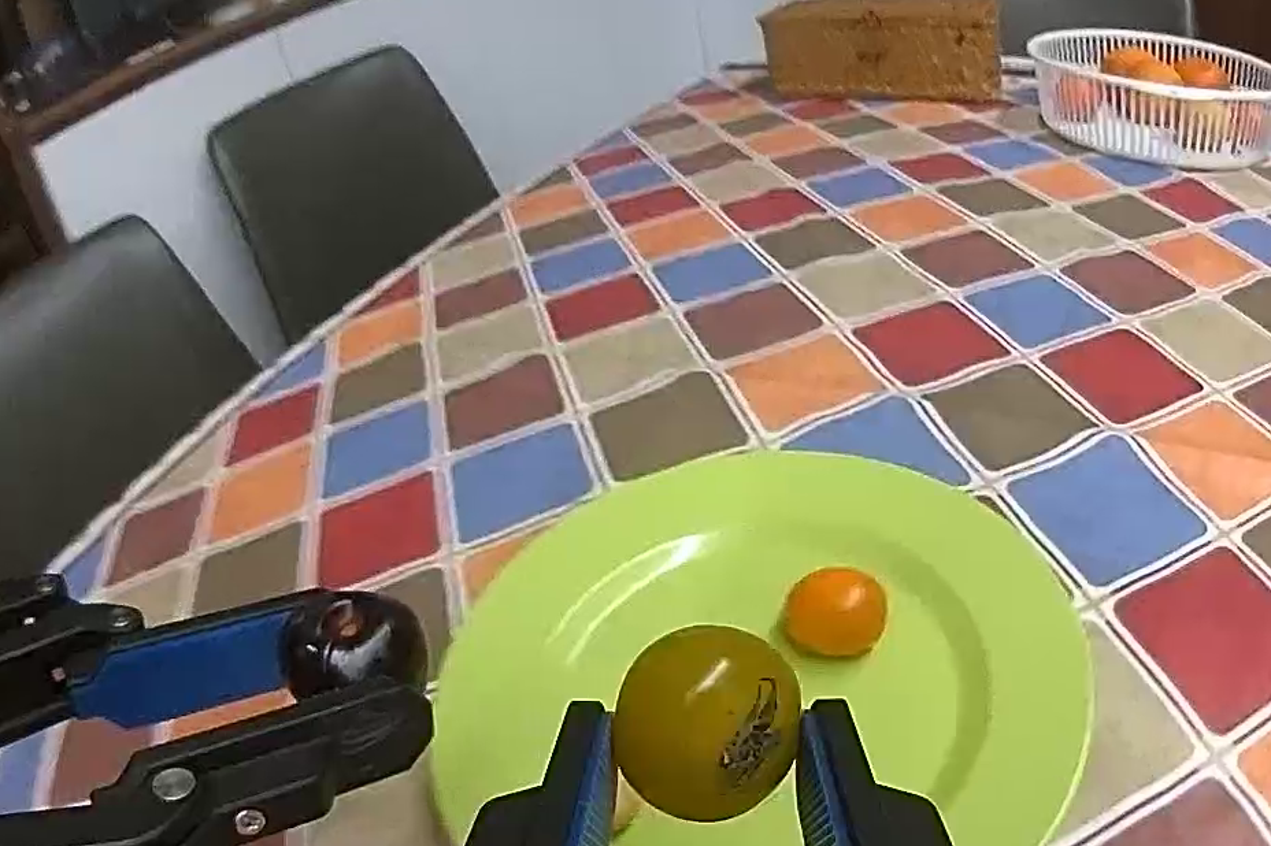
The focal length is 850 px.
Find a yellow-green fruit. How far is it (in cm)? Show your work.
Pixel: (708, 739)
Opposite edges: (706, 624), (706, 823)
Span in the image = 823 − 624 = 199 px
Actual span ≈ 2.8 cm
Depth = focal length × actual span / span in the image = 850 × 2.8 / 199 = 12.0 cm
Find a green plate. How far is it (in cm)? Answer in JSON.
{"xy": [982, 691], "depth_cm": 25.7}
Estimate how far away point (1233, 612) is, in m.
0.270
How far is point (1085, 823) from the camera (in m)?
0.226
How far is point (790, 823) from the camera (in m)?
0.241
